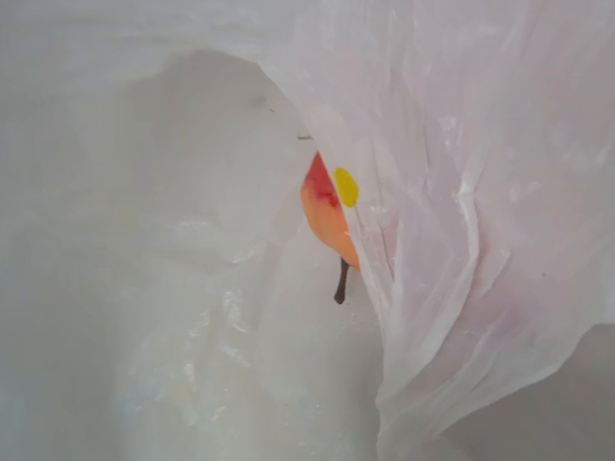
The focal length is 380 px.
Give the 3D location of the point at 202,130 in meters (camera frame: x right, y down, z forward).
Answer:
(-0.060, -0.053, 0.227)

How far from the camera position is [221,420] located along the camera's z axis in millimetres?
166

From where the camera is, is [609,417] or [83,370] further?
[83,370]

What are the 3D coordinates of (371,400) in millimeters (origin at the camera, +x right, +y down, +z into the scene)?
(26, 64, 148)

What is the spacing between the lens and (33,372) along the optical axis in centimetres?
20.8

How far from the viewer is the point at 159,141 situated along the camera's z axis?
237 mm

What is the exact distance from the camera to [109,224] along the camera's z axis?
22.7 cm

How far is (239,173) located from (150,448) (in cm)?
13.3

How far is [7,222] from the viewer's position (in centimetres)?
25.7

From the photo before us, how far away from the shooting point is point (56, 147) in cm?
26.9

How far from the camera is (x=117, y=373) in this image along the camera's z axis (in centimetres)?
19.0

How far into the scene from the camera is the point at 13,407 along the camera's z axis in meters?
0.204

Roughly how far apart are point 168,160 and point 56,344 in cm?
11.4

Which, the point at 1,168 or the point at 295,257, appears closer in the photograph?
the point at 295,257

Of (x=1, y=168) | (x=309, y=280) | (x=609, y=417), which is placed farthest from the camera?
(x=1, y=168)

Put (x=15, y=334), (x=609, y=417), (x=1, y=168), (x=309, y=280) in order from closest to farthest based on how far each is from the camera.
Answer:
1. (x=609, y=417)
2. (x=309, y=280)
3. (x=15, y=334)
4. (x=1, y=168)

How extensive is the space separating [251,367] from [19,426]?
0.137 metres

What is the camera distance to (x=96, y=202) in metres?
0.238

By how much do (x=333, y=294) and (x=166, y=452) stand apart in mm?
102

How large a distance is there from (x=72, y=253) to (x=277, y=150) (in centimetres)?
13.5

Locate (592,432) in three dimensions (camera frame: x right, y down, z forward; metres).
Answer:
(0.096, 0.064, 0.122)

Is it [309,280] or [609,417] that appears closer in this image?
[609,417]

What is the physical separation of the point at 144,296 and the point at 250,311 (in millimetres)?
62
